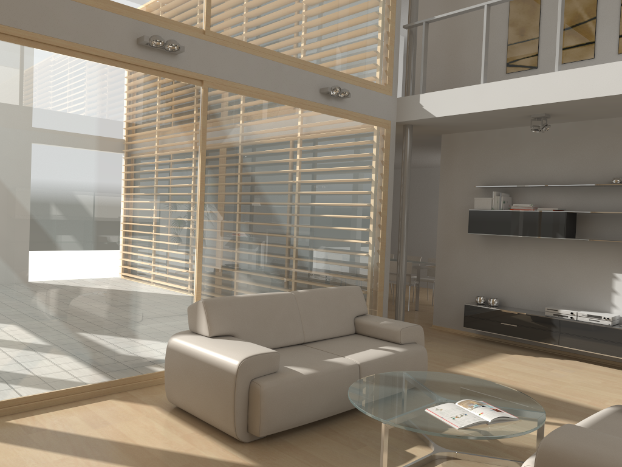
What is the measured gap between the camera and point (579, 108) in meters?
5.51

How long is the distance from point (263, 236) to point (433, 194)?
7.47 meters

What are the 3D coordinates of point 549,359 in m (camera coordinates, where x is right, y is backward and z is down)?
(2.68, -6.04, 1.41)

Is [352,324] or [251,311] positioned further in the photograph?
[352,324]

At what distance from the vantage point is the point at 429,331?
7.29 meters

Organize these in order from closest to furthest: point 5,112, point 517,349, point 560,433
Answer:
point 560,433 < point 5,112 < point 517,349

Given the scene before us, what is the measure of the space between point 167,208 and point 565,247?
14.8 feet

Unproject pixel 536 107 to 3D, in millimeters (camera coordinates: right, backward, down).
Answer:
(2314, -5539, -1296)

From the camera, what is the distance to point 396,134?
7.65 metres

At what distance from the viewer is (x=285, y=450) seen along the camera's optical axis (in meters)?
3.41

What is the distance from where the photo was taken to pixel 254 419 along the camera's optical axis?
11.3 ft

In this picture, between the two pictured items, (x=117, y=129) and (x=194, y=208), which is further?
(x=194, y=208)

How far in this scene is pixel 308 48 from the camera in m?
5.61

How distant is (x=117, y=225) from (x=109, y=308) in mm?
668

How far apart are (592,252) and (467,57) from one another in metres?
3.01

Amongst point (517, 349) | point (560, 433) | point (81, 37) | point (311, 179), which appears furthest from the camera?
point (517, 349)

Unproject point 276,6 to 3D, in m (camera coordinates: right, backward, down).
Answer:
(-0.34, -5.29, -2.23)

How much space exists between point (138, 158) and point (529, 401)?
134 inches

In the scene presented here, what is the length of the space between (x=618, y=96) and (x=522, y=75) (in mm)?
1859

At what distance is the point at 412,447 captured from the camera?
3.53 m

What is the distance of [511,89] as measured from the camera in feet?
18.4

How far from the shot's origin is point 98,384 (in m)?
4.27
